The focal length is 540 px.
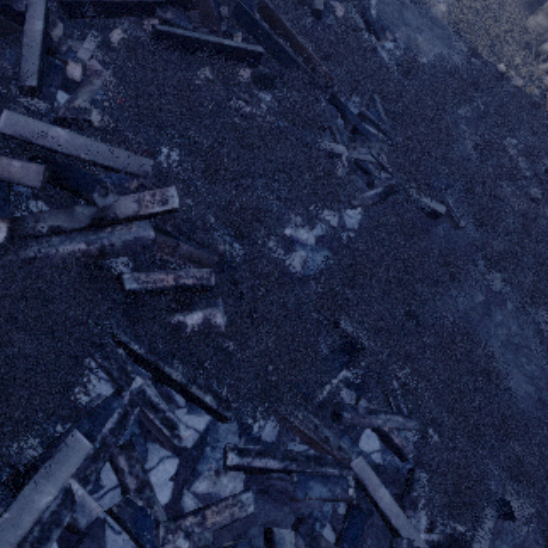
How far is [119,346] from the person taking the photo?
16.2ft

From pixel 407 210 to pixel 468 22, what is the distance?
824 centimetres

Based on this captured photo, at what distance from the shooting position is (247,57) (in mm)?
7464

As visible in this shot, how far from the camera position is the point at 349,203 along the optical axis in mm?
7687

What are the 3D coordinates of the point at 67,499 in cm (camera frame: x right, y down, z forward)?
(-154, 167, 407)

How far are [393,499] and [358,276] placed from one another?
2489 mm

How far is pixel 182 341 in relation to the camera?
16.8ft

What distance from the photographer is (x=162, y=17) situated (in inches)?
276

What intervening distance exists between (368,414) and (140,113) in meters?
4.23

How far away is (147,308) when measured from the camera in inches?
205

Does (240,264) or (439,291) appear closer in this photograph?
(240,264)

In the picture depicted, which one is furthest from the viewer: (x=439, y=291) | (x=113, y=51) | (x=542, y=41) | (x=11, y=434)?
(x=542, y=41)

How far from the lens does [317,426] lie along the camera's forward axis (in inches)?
216

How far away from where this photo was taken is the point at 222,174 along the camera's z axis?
627 cm

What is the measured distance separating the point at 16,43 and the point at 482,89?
388 inches

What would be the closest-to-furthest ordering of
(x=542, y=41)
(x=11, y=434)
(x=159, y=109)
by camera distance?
(x=11, y=434)
(x=159, y=109)
(x=542, y=41)

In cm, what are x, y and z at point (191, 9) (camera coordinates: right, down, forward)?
(-115, -368, 748)

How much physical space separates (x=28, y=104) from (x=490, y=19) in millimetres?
12779

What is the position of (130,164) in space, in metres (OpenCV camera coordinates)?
(-1.48, -1.14, 5.59)

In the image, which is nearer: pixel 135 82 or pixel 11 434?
pixel 11 434

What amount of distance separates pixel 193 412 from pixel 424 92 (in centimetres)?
803

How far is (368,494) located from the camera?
5509 millimetres
